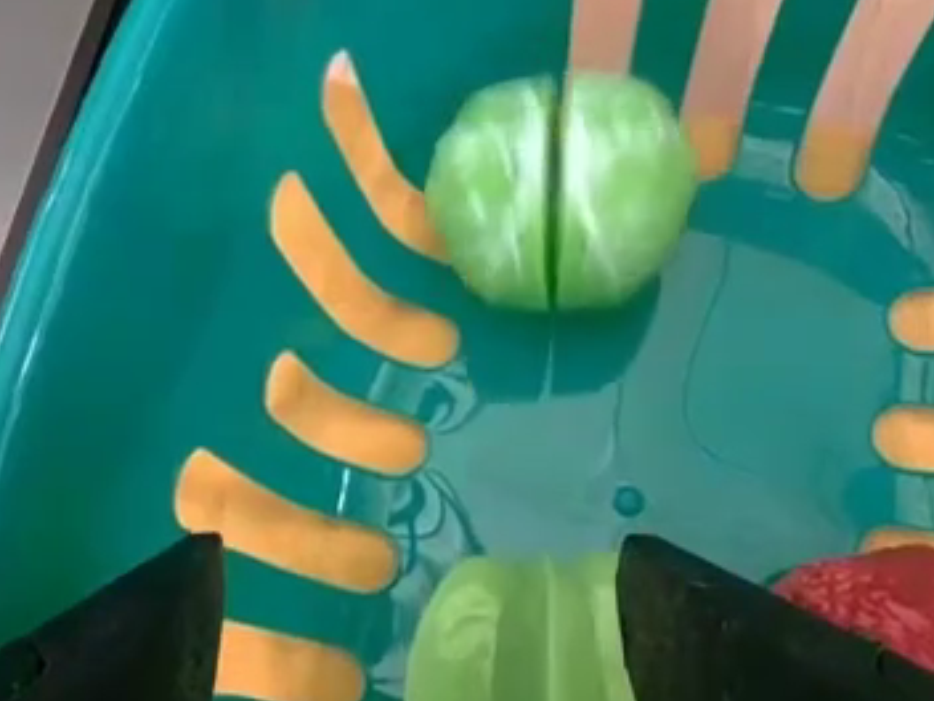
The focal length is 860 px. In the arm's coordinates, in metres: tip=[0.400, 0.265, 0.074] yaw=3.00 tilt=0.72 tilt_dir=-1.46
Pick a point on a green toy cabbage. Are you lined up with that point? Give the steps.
Green toy cabbage: at (561, 224)
Where the gripper would land if lowered straight down: (456, 610)
Offset right in the picture: about 0.023 m
Offset up in the picture: about 0.069 m
Picture right, in the arm's axes = (cos(yaw), sin(yaw)) = (cos(3.00), sin(3.00)) = (-0.990, 0.141)
Picture up, in the arm's axes = (-sin(yaw), cos(yaw)) = (-0.141, -0.990)
Move = offset right * picture right + offset up * picture up = 0.023 * (-0.990, 0.141) + 0.069 * (-0.141, -0.990) = (-0.032, -0.065) m
Target = tip + move = (0.400, 0.265) + (-0.032, -0.065) = (0.368, 0.200) m
Length of the move = sqrt((-0.032)^2 + (-0.065)^2) = 0.072 m
Lined up (within 0.02 m)? 0.072 >= 0.02, so no
